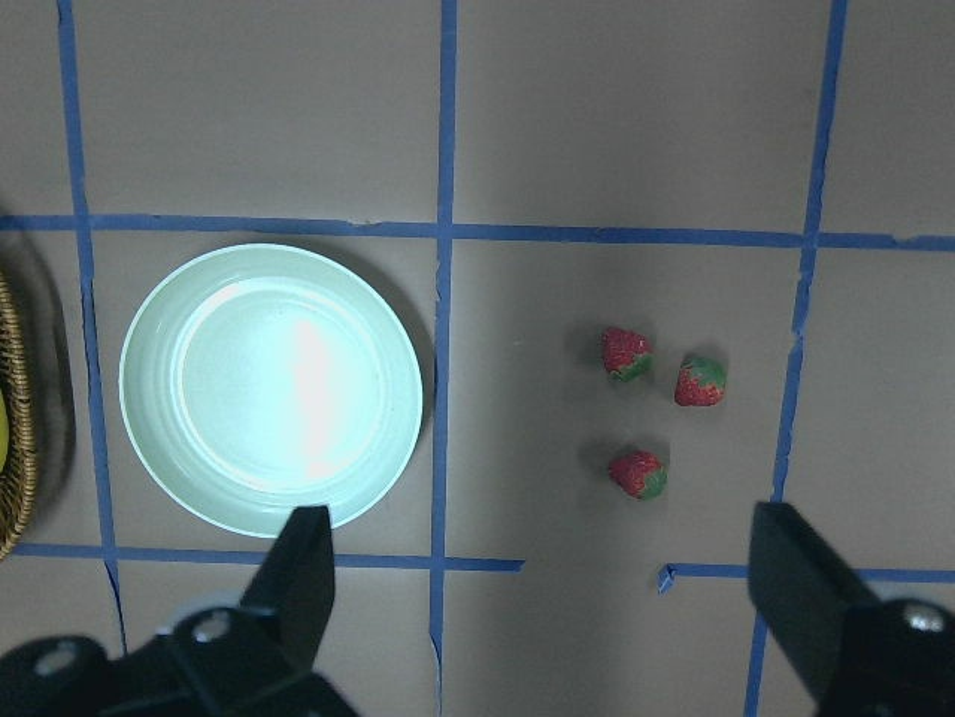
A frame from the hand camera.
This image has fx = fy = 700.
### How far past the fingertips, in the pointing direction, is the plate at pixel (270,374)?
approximately 307mm

### Tell me the sideways distance I'd have to cover to line up with the plate.
166mm to the left

